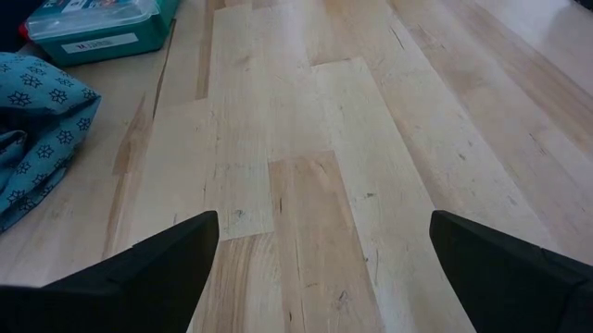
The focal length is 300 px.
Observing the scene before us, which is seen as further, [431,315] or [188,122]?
[188,122]

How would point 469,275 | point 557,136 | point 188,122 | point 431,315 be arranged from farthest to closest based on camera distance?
point 188,122
point 557,136
point 431,315
point 469,275

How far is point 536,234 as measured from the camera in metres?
0.145

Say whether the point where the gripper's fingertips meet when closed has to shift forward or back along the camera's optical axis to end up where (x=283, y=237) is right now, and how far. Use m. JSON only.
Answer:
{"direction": "forward", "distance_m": 0.053}

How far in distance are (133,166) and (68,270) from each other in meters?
0.074

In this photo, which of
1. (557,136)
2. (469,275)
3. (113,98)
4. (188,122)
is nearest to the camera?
(469,275)

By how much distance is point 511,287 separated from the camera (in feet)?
0.236

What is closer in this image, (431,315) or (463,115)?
(431,315)

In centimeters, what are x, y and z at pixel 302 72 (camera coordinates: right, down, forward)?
(0.3, -7.9, 24.6)

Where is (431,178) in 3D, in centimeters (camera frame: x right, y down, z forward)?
(7.5, 0.6, 17.1)

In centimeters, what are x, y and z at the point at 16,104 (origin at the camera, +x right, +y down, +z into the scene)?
(-17.1, -4.0, 18.0)

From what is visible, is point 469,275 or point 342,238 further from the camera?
point 342,238

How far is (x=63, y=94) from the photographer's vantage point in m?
0.197

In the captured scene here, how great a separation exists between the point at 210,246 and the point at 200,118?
0.152m

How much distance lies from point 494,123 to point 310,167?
119mm

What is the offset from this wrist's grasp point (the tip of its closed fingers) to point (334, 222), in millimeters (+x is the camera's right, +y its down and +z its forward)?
(9, 10, 54)

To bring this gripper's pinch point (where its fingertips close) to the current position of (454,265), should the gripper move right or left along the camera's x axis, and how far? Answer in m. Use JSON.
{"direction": "right", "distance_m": 0.038}

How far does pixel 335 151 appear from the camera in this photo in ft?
0.632

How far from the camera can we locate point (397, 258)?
0.484ft

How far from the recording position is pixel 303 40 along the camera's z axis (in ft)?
0.903

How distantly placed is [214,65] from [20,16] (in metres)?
0.201

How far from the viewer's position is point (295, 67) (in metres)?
0.252

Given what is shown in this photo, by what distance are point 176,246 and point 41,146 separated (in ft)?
0.620

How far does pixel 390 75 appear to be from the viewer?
0.751 feet

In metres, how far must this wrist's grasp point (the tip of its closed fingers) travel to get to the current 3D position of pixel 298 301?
0.056

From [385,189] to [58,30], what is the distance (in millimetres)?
322

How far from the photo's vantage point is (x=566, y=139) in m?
0.174
